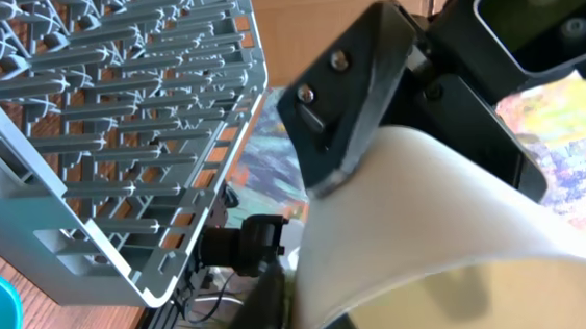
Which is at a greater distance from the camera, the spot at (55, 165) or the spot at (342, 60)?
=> spot at (55, 165)
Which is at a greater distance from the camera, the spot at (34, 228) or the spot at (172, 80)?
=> spot at (172, 80)
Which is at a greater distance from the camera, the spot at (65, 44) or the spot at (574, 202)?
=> spot at (574, 202)
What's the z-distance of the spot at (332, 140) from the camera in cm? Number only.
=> 11.7
